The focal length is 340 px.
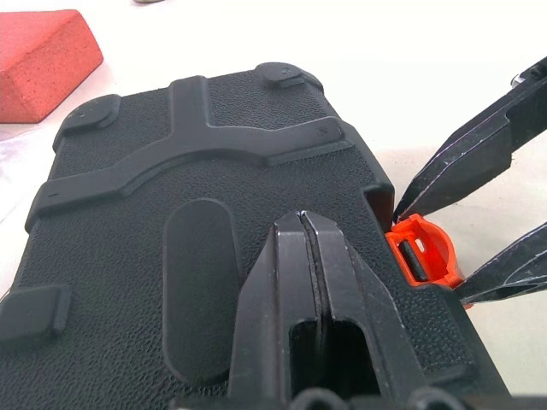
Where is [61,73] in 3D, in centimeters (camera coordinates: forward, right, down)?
(29.3, -18.5, -11.9)

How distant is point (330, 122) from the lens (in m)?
0.139

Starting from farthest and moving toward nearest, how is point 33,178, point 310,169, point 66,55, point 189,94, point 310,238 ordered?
point 66,55, point 33,178, point 189,94, point 310,169, point 310,238

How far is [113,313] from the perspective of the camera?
0.306ft

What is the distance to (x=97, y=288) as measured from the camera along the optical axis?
99mm

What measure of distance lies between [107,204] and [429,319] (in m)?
0.113

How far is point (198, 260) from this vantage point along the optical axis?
0.105m

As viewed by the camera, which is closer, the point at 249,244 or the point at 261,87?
the point at 249,244

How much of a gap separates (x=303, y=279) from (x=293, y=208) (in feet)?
0.165

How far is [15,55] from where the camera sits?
0.255 metres

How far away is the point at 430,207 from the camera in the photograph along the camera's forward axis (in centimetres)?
13.3

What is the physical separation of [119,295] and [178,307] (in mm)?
18

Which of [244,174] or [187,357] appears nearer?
[187,357]

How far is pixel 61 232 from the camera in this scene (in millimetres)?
118

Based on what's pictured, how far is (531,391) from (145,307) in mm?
137

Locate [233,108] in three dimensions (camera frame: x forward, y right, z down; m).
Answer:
(0.157, -0.018, -0.046)

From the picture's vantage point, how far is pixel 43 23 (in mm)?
285

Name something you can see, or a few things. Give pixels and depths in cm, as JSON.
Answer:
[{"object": "case", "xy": [171, 214], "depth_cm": 11.8}]
